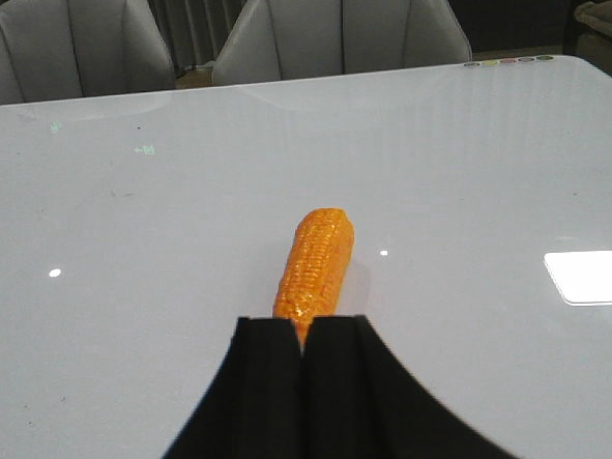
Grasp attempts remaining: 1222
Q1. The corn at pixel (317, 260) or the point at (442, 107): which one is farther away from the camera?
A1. the point at (442, 107)

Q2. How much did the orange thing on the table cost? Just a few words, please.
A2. Can't tell from the photo.

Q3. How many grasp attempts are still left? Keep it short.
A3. 1222 grasp attempts

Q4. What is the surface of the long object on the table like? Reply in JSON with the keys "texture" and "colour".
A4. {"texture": "bumpy, like rows of kernels", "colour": "orange"}

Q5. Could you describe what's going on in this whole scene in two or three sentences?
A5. An orange object that looks like a corn cob lies on a pale, shiny tabletop, with the dark tips of a gripper in front of it. A bright white rectangle sits at the right edge. Grey chairs are visible behind the far side of the table.

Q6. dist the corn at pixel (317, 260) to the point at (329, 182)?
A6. 0.202 m

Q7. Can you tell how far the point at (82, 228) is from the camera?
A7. 0.509 m

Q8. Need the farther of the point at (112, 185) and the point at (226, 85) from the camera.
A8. the point at (226, 85)

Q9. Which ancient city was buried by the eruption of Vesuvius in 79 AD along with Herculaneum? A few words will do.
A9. Pompeii

